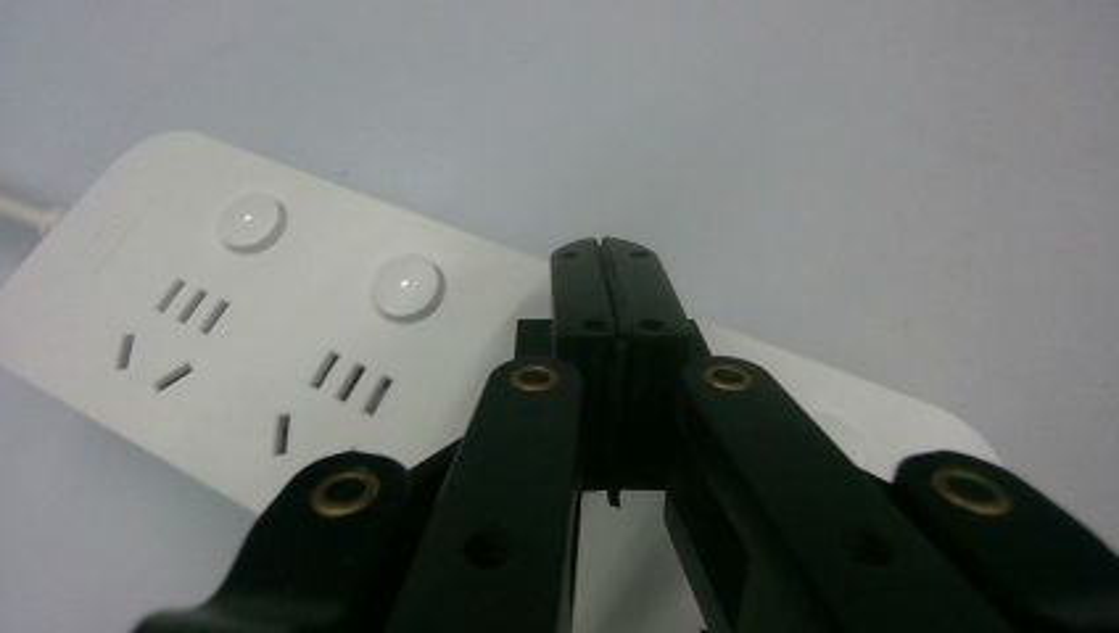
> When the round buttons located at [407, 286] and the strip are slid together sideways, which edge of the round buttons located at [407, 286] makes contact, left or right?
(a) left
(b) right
a
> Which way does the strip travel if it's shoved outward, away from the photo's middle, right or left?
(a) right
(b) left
b
